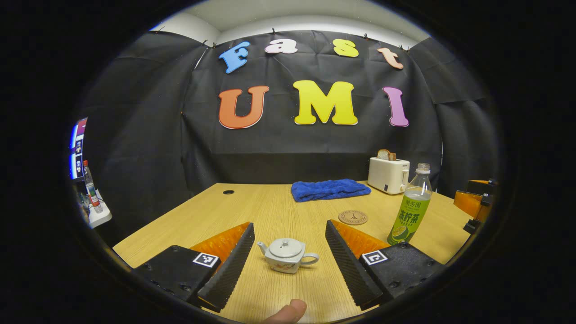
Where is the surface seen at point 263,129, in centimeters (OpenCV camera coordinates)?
(-12.2, -20.1, 68.4)

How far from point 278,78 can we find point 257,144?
0.45 meters

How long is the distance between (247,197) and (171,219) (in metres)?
0.31

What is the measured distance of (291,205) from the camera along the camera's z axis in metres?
0.46

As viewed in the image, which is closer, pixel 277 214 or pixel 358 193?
pixel 277 214

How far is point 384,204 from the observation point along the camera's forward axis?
15.76 inches

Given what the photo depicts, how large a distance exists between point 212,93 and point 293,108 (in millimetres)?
511

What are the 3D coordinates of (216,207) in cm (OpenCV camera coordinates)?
(-23.9, 16.1, 42.0)

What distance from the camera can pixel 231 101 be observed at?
687 mm

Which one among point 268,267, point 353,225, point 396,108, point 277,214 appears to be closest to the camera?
point 268,267

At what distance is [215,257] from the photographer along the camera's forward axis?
2.59 inches

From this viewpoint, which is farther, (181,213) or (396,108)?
(396,108)

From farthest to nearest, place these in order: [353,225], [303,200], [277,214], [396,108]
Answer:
[396,108]
[303,200]
[277,214]
[353,225]

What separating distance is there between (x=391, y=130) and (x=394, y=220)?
601mm

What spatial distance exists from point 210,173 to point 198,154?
14.8 cm

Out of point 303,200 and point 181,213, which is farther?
point 303,200

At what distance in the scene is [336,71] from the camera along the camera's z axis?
64.0cm

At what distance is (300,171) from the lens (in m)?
0.70

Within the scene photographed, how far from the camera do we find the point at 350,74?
638 millimetres

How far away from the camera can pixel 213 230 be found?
286 millimetres

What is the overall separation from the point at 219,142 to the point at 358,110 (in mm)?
769

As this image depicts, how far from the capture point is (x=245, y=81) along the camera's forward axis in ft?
2.23

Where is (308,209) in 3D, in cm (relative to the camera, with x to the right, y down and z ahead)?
(6.4, 15.8, 42.8)
